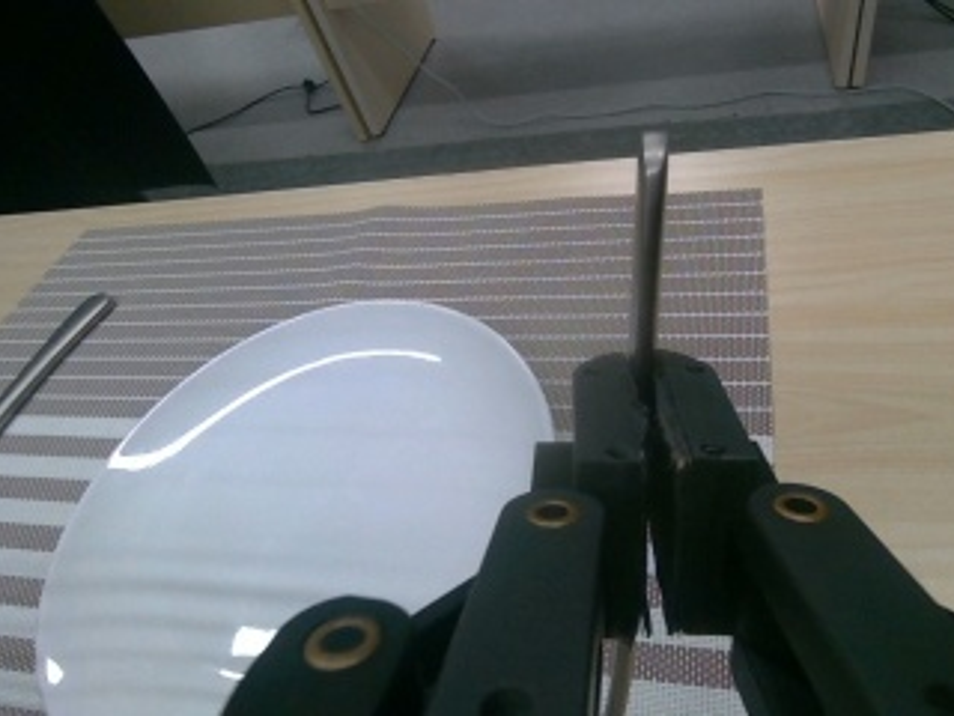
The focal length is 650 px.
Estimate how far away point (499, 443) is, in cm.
25.9
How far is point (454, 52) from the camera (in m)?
1.970
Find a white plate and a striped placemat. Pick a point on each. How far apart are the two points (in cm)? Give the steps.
White plate: at (308, 484), depth ≈ 26.6 cm
Striped placemat: at (523, 264), depth ≈ 33.6 cm
Gap in the image plane ≈ 13.0 cm
Depth gap = 33.6 - 26.6 = 7.0 cm
Distance = √(gap in the image plane² + depth gap²) = √(13.0² + 7.0²) = 14.8 cm
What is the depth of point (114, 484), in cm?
27.3
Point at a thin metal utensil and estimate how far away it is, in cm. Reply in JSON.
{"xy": [93, 308], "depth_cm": 37.1}
